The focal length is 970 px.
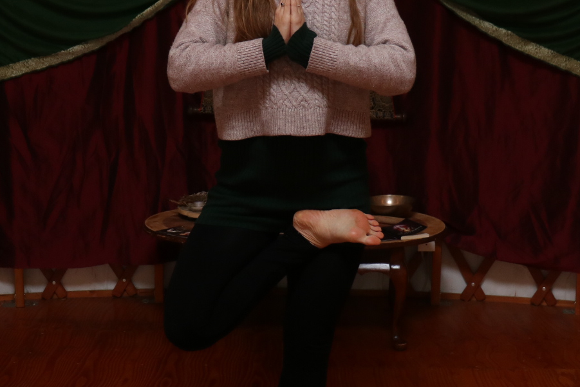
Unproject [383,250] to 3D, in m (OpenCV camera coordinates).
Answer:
(0.29, 0.18, 3.01)

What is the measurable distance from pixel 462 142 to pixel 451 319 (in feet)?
2.09

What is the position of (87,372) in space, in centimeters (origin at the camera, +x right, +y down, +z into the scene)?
(-60, 53, 285)

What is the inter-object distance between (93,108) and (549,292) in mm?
1791

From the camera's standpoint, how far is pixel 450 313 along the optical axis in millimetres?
3474

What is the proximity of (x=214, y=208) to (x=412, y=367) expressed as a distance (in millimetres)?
1285

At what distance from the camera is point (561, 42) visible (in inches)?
133

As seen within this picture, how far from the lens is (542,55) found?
133 inches

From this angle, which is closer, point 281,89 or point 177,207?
point 281,89

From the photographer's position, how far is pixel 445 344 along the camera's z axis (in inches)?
124

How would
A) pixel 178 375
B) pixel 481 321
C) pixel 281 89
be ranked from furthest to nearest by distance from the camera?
pixel 481 321, pixel 178 375, pixel 281 89

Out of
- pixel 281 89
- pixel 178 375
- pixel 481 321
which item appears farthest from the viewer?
pixel 481 321

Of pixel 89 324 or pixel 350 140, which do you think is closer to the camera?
pixel 350 140

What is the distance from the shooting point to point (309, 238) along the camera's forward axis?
178cm

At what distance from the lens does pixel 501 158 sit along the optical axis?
3.50m

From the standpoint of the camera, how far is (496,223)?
3520 mm

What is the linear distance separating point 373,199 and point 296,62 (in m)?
1.61

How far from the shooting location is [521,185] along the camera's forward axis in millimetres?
3504

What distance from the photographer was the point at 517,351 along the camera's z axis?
3.09 metres

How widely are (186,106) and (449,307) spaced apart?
120 cm

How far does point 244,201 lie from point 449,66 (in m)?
1.82

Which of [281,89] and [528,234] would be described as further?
[528,234]

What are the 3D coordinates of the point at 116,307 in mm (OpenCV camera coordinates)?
(-628, 413, 3494)
